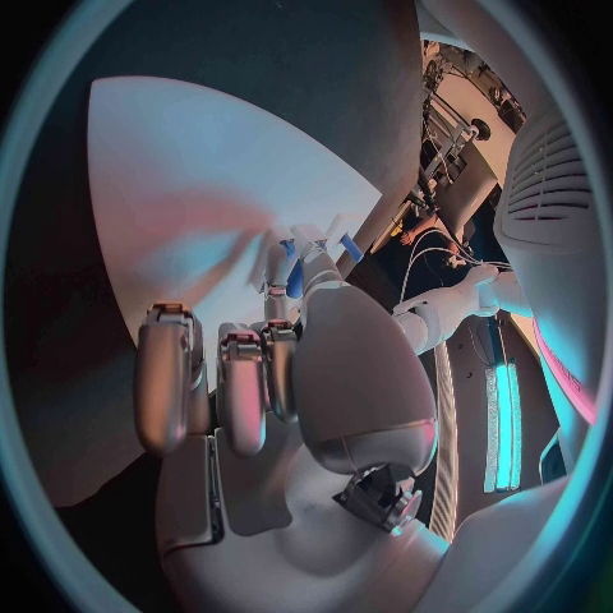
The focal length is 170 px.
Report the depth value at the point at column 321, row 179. About 128 mm.
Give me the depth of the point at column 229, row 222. About 93 mm.
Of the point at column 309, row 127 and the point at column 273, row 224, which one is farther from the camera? The point at column 273, row 224.
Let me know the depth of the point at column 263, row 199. About 101 mm.
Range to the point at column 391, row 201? About 404 mm.
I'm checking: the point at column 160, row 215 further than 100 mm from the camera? No.
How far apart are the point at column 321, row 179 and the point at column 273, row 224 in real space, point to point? About 51 mm.
